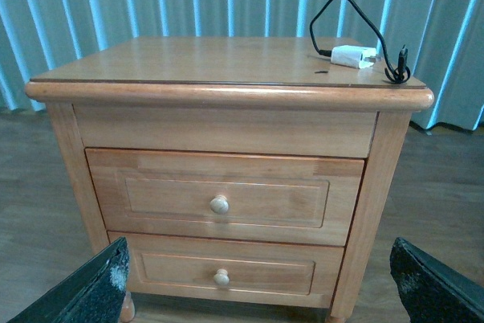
Prompt: camera to the drawer at pixel x=278, y=198 distance pls
Answer in inches. Answer in JSON.
Response: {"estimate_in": 17}

Prompt: Left or right: which way must the jaws travel to line up with the drawer at pixel x=278, y=198? Answer in JSON.
Response: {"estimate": "right"}

